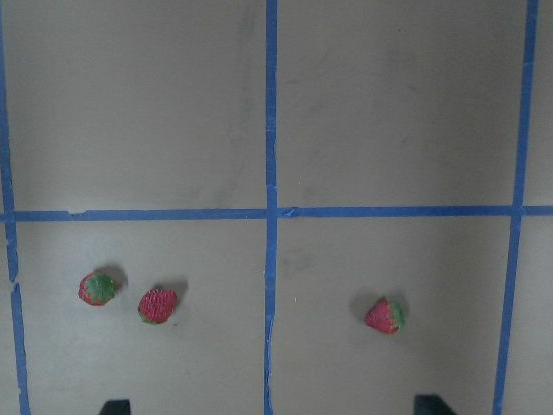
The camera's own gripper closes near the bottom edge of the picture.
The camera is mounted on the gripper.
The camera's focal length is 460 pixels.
Distance from the claw tips to the small red strawberry near 385,317 is estimated at 305 mm.
